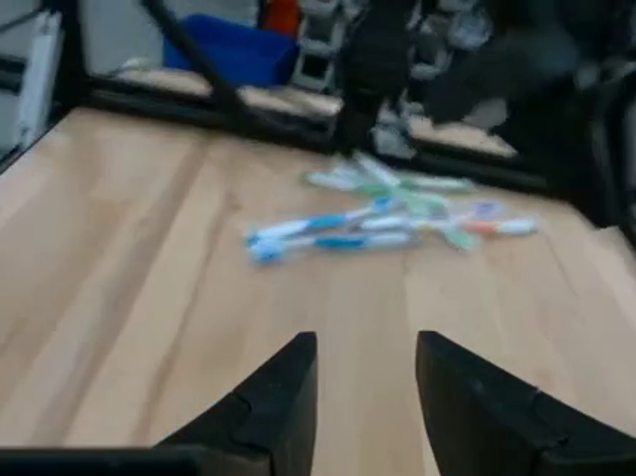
Give me the side offset to the toothbrush at pixel (268, 252), measured from the fingertips.
1. right: 60 millimeters
2. left: 60 millimeters
2
Distance from the jaw tips to the toothbrush at pixel (268, 252) along the approach axis?
1. 74 millimeters
2. 341 millimeters
3. 732 millimeters
4. 159 millimeters
2
